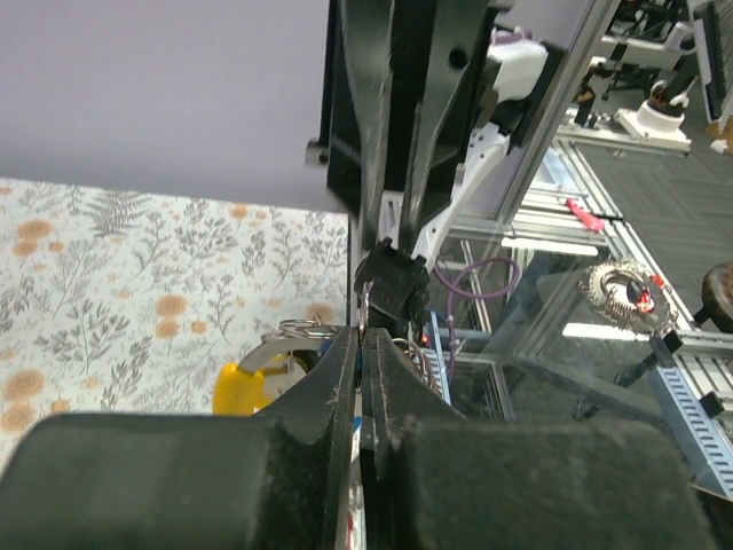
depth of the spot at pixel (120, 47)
about 64.6cm

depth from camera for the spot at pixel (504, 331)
about 67.5cm

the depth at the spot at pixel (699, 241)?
about 254.1cm

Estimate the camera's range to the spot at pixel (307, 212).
about 79.5cm

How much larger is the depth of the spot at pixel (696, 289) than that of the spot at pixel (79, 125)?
about 148.6cm

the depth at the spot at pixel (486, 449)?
about 3.2cm

